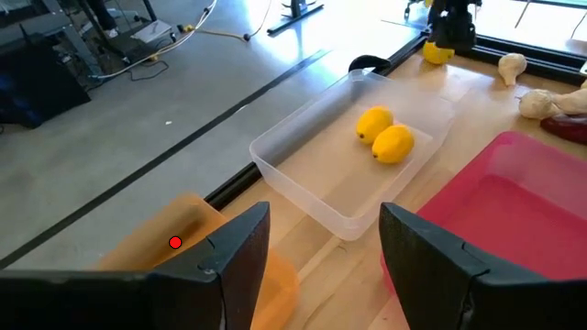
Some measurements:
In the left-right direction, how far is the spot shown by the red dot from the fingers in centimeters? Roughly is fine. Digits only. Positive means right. -16
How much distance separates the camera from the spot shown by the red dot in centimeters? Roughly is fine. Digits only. 38
